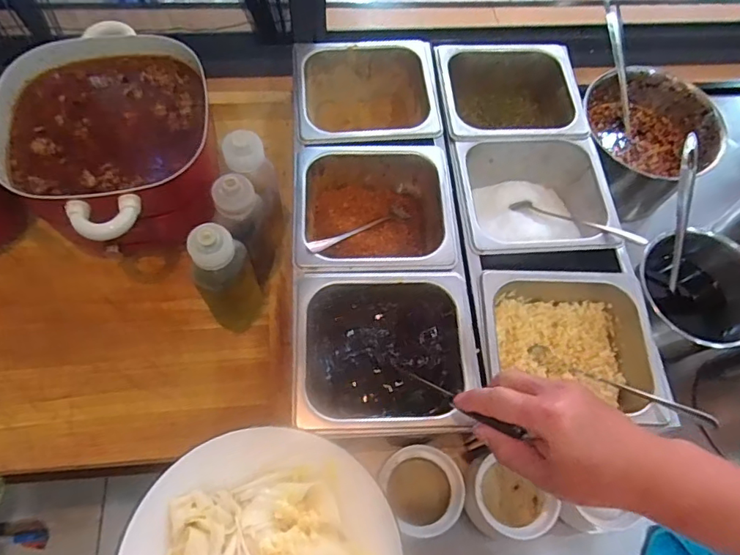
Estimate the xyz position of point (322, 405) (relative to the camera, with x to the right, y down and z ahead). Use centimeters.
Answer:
(-4.7, 12.8, 51.2)

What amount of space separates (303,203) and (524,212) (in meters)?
0.273

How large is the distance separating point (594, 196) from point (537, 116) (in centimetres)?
16.5

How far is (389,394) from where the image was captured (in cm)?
52.3

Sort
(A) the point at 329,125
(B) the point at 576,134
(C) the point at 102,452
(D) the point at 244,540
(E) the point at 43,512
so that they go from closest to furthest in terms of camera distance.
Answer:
1. (D) the point at 244,540
2. (C) the point at 102,452
3. (B) the point at 576,134
4. (A) the point at 329,125
5. (E) the point at 43,512

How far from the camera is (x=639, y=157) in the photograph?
0.700 metres

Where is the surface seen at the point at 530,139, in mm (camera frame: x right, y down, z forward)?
(194, -167, 622)

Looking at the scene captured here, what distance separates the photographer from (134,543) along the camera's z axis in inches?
13.99

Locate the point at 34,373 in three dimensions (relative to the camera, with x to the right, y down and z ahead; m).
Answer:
(-0.386, 0.111, 0.591)

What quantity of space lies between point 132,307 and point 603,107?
68.8cm

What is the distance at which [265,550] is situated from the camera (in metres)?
0.375

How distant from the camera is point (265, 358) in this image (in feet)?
2.012

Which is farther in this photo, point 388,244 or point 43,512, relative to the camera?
point 43,512

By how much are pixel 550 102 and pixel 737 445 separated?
480mm

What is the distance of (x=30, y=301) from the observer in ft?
2.061

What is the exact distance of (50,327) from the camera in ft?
2.023

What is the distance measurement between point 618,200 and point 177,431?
629 mm

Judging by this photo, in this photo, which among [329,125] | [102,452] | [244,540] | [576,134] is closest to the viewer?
[244,540]

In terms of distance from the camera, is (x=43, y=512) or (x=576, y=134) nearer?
(x=576, y=134)

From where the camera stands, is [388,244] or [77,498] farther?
[77,498]

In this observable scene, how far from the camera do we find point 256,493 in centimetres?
41.2

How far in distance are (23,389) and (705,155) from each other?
88.6 centimetres

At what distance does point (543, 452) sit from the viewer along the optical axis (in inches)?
14.25
